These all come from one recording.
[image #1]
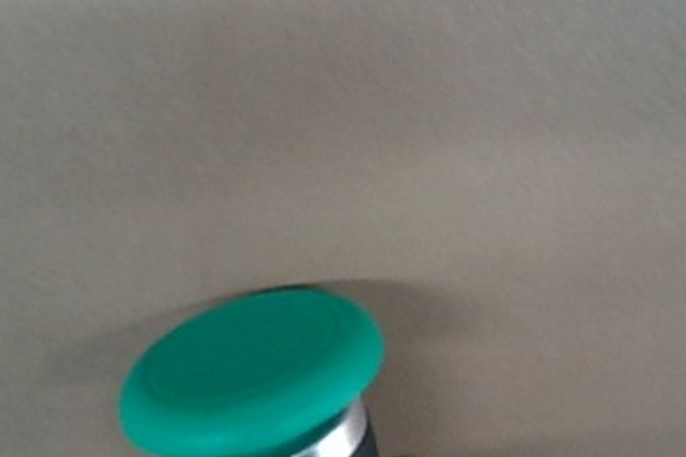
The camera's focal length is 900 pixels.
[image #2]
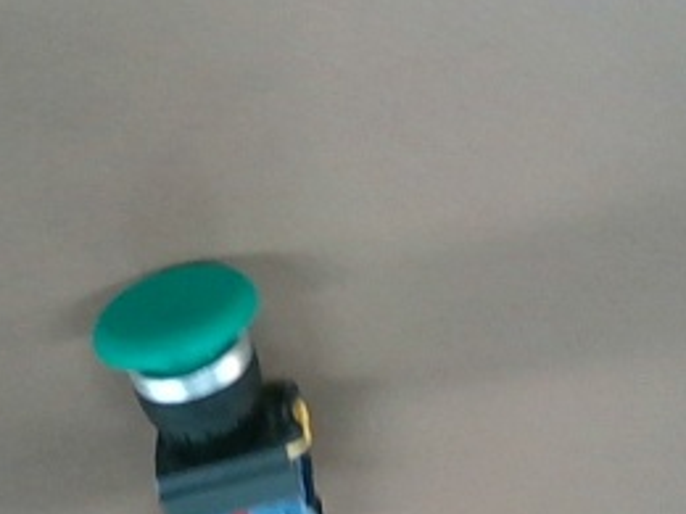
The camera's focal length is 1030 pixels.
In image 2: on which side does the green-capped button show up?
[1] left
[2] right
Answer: 1
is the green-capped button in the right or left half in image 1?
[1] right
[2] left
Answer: 2
